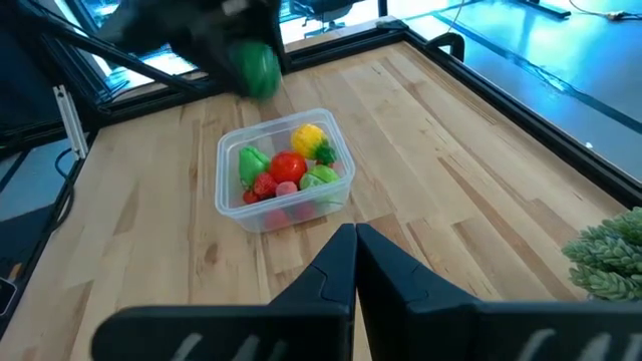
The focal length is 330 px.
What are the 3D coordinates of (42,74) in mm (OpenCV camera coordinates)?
(-541, -203, 615)

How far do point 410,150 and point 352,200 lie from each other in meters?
0.125

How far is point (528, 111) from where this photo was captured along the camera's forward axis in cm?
47.6

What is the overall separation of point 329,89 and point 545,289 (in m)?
0.487

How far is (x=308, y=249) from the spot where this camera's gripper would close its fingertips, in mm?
286

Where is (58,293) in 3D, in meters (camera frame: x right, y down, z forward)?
(-0.330, 0.139, 0.397)

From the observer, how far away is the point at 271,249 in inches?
15.53

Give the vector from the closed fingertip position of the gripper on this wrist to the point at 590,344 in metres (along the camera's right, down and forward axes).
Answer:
(0.019, 0.000, -0.073)

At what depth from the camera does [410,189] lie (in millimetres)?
429

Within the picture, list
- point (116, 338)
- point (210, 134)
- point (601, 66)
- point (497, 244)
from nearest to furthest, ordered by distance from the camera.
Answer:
point (116, 338)
point (497, 244)
point (210, 134)
point (601, 66)

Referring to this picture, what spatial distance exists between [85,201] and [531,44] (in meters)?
2.943

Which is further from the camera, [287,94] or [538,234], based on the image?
[287,94]

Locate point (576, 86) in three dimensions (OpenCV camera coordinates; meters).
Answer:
(1.555, -0.582, 1.992)

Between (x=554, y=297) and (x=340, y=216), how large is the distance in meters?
0.235

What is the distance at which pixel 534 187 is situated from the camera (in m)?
0.399

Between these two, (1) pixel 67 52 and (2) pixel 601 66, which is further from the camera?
(2) pixel 601 66

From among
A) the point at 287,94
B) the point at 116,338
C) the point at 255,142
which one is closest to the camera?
the point at 116,338

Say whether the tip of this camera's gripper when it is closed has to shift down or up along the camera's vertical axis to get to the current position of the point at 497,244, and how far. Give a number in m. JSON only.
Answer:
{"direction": "down", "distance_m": 0.051}

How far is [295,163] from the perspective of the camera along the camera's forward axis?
434 mm

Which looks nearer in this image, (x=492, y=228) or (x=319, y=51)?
(x=492, y=228)

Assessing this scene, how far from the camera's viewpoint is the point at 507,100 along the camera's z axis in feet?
1.658

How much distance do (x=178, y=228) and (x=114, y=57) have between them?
0.407 meters

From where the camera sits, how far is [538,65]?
2.231 meters

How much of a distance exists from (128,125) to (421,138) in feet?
1.935

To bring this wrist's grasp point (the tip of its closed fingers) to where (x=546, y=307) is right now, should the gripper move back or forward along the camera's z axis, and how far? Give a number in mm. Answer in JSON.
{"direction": "back", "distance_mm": 74}

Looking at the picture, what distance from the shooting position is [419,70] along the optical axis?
2.124ft

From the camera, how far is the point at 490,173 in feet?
1.394
